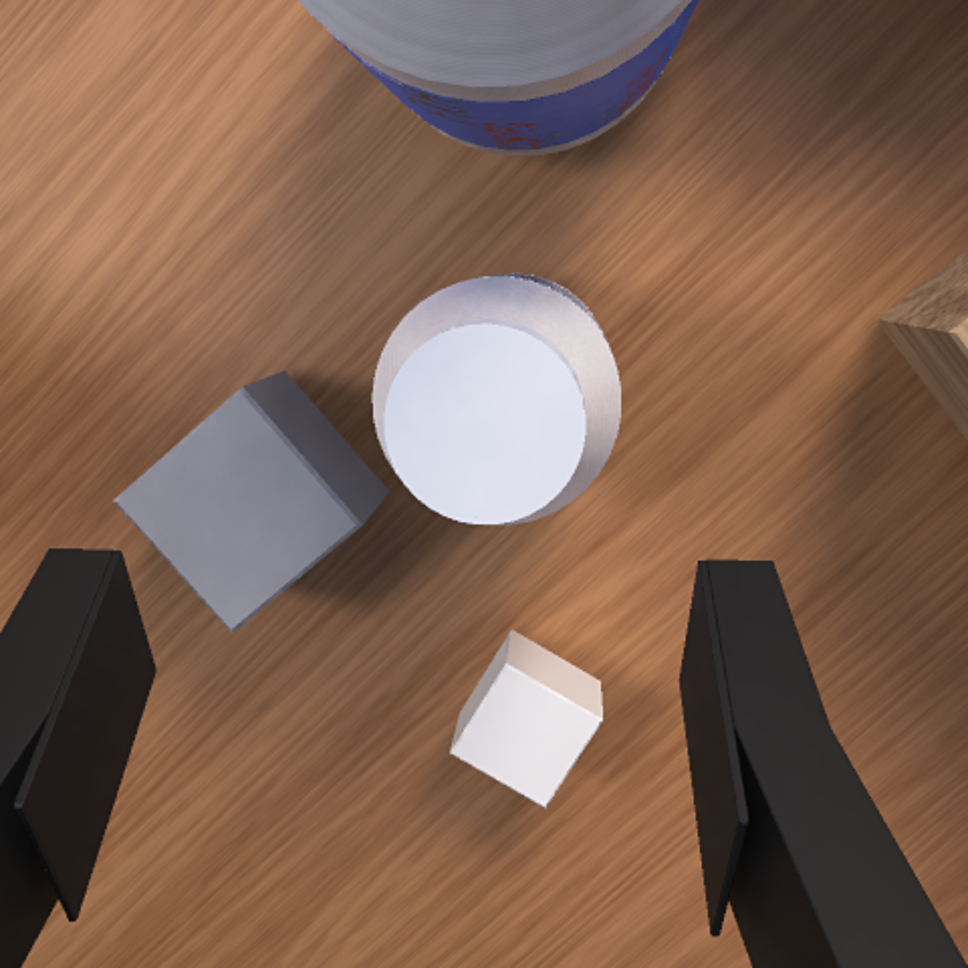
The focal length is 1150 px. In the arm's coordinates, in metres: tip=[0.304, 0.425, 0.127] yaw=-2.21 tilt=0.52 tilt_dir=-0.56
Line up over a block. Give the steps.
Block: at (529, 718)
Spot straight below the gripper: (458, 516)
Offset right in the image ~ 0.012 m
Offset up in the image ~ -0.052 m
Image right, in the arm's axes = (cos(yaw), sin(yaw)) = (cos(-2.21), sin(-2.21)) = (-0.597, -0.803)
Image up, in the arm's axes = (-sin(yaw), cos(yaw)) = (0.803, -0.597)
Move = offset right * image right + offset up * image up = 0.012 * (-0.597, -0.803) + (-0.052) * (0.803, -0.597) = (-0.049, 0.021) m
Goal = tip + move = (0.304, 0.425) + (-0.049, 0.021) = (0.255, 0.446) m
Length of the move = sqrt((-0.049)**2 + 0.021**2) = 0.053 m
Lined up before moving (within 0.02 m)? 0.053 >= 0.02, so no
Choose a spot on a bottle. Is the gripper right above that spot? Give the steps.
Bottle: at (497, 400)
Spot straight below the gripper: (458, 516)
Offset right in the image ~ 0.009 m
Offset up in the image ~ 0.024 m
Image right, in the arm's axes = (cos(yaw), sin(yaw)) = (cos(-2.21), sin(-2.21)) = (-0.597, -0.803)
Image up, in the arm's axes = (-sin(yaw), cos(yaw)) = (0.803, -0.597)
Move = offset right * image right + offset up * image up = 0.009 * (-0.597, -0.803) + 0.024 * (0.803, -0.597) = (0.014, -0.022) m
Goal = tip + move = (0.304, 0.425) + (0.014, -0.022) = (0.318, 0.403) m
Length of the move = sqrt(0.014**2 + (-0.022)**2) = 0.026 m
Lined up (within 0.02 m)? 0.026 >= 0.02, so no
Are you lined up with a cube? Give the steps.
Cube: at (253, 499)
Spot straight below the gripper: (458, 516)
Offset right in the image ~ -0.043 m
Offset up in the image ~ -0.004 m
Image right, in the arm's axes = (cos(yaw), sin(yaw)) = (cos(-2.21), sin(-2.21)) = (-0.597, -0.803)
Image up, in the arm's axes = (-sin(yaw), cos(yaw)) = (0.803, -0.597)
Move = offset right * image right + offset up * image up = -0.043 * (-0.597, -0.803) + (-0.004) * (0.803, -0.597) = (0.022, 0.037) m
Goal = tip + move = (0.304, 0.425) + (0.022, 0.037) = (0.326, 0.462) m
Length of the move = sqrt(0.022**2 + 0.037**2) = 0.043 m
Lined up (within 0.02 m)? 0.043 >= 0.02, so no
